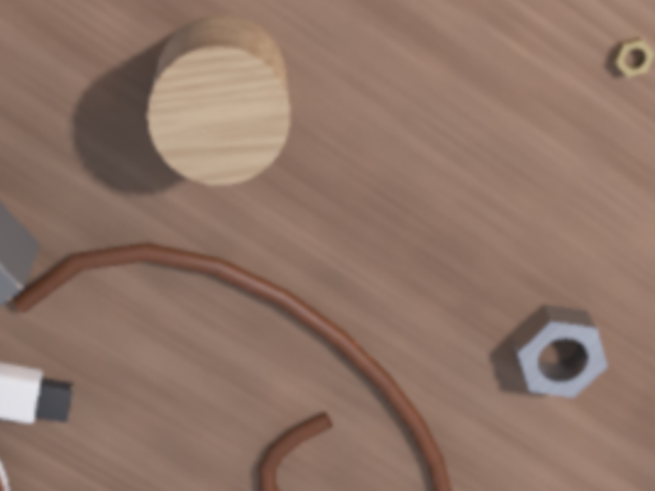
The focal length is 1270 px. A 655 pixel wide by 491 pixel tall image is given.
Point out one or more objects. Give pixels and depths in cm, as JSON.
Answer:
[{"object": "plug", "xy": [6, 392], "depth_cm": 41.2}, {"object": "nut", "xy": [644, 57], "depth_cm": 39.1}, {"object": "cylinder", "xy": [221, 101], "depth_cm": 35.1}]

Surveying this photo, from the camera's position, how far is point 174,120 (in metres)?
0.353

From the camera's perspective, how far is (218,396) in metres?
0.430

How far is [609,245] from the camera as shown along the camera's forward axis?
417mm

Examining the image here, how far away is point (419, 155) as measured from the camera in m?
0.401

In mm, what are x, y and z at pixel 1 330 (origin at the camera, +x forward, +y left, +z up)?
(416, 109, -28)

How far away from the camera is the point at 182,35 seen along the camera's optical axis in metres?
0.371

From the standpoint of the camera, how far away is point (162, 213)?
0.404 m

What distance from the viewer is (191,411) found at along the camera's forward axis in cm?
43.2

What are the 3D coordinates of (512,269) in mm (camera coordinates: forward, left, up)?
(418, -59, -8)

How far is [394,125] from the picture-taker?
1.304 ft
